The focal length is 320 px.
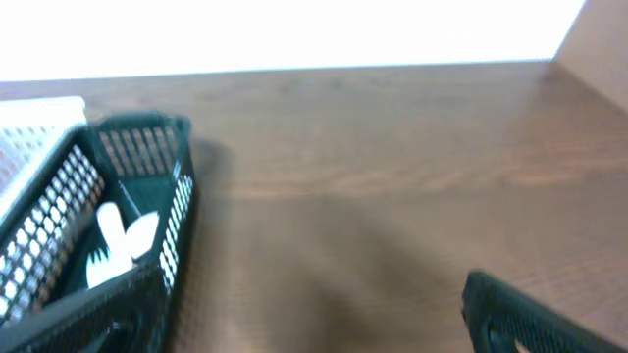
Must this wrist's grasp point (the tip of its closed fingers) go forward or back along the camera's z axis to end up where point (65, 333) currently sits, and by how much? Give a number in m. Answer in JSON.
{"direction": "back", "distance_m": 0.034}

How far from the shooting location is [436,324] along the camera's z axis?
0.270 metres

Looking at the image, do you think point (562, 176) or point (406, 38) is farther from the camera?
point (406, 38)

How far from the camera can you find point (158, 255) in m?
0.243

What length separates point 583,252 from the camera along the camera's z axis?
31.8 cm

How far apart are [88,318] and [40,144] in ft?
1.373

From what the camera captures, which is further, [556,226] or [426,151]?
[426,151]

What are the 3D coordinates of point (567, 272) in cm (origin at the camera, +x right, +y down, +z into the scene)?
(24.6, 9.3, 30.2)

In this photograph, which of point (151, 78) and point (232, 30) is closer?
point (232, 30)

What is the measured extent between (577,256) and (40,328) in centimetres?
41.0

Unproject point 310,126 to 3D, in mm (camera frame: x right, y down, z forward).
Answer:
(-1, -74, 483)

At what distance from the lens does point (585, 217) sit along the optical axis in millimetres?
350

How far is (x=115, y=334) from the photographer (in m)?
0.075

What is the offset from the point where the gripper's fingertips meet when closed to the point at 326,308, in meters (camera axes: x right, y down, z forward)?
(0.014, 0.083, 0.187)

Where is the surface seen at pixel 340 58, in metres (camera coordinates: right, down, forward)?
(0.056, -0.225, 0.613)

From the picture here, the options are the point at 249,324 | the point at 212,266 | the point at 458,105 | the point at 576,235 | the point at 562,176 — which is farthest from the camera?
the point at 458,105

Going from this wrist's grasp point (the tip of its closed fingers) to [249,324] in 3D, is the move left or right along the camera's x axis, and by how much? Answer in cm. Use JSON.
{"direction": "left", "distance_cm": 5.2}

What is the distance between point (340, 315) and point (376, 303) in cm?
3.5

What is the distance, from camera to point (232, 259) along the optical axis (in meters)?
0.318

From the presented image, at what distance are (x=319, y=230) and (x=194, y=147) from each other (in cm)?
22.6

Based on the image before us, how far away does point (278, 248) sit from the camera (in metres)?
0.327

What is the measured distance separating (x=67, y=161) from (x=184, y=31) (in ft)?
1.106

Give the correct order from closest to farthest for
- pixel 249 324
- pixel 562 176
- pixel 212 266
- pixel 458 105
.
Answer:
pixel 249 324
pixel 212 266
pixel 562 176
pixel 458 105

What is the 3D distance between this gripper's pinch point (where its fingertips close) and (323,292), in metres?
0.211

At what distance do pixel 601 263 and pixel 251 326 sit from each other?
33.9 centimetres

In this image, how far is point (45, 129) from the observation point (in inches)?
14.35

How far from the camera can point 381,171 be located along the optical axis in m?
0.408
